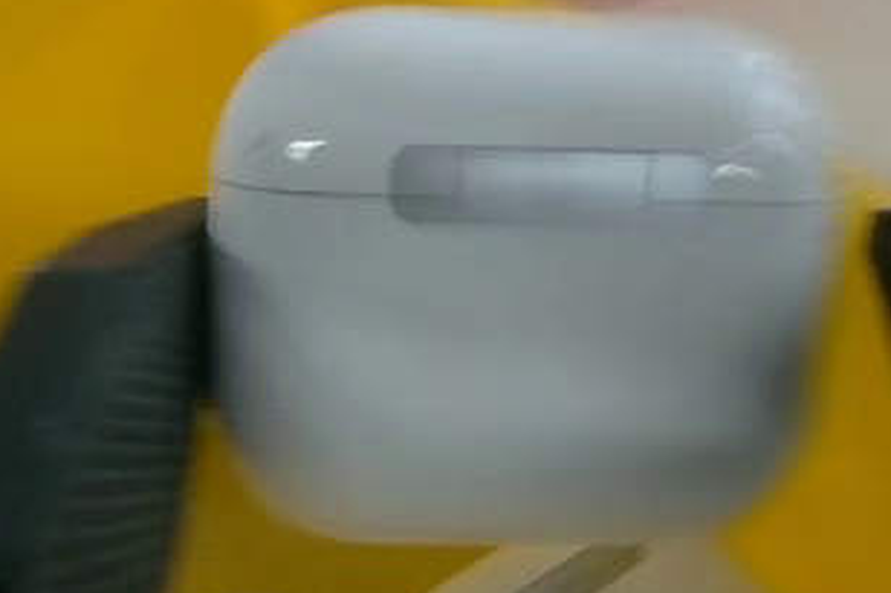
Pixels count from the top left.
Can you tell whether the case is broader than 7 cm?
Answer:
No
